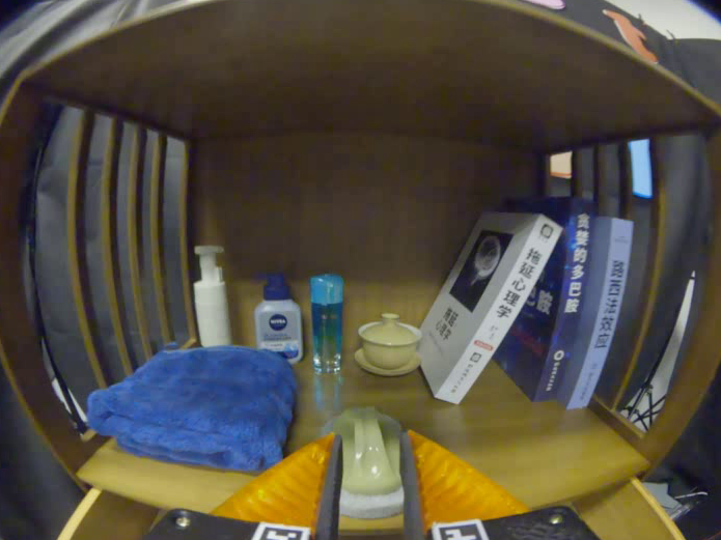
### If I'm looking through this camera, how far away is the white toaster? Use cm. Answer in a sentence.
This photo doesn't show any white toaster.

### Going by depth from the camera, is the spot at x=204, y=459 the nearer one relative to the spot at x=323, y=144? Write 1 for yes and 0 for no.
1

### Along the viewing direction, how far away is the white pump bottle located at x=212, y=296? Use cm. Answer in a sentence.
The white pump bottle located at x=212, y=296 lies at roughly 41.5 cm from the camera.

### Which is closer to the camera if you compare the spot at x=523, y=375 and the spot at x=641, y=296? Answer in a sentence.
Of the spot at x=641, y=296 and the spot at x=523, y=375, the one nearer the lens is the spot at x=641, y=296.

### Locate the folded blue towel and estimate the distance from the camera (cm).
x=195, y=406, 23.0 cm

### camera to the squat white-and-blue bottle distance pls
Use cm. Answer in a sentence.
Measured from the camera, the squat white-and-blue bottle is 42.8 cm away.

